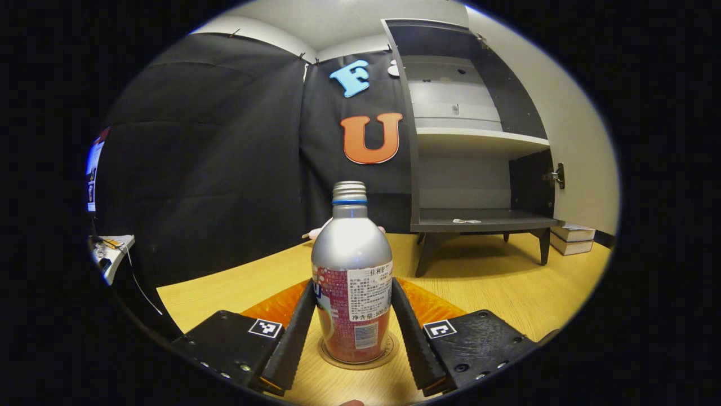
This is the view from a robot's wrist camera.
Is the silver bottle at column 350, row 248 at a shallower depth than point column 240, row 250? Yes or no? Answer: Yes.
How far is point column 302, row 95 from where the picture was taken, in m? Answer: 0.850
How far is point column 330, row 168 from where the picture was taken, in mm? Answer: 805
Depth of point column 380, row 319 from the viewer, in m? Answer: 0.103
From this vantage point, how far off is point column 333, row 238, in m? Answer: 0.109
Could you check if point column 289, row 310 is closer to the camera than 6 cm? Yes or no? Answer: No.
